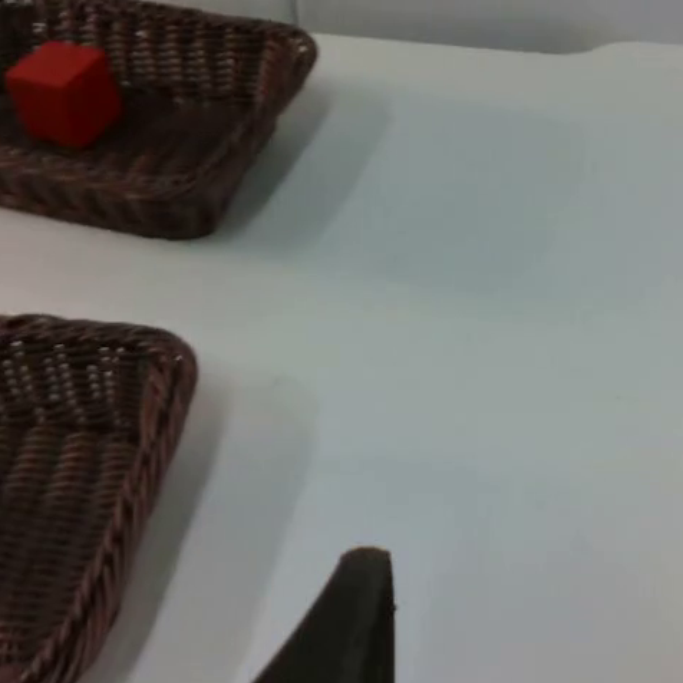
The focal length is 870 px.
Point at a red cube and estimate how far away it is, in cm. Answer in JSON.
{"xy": [63, 89], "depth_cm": 58.4}
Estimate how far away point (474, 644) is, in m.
0.394
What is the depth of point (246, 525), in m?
0.439
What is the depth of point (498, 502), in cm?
44.1
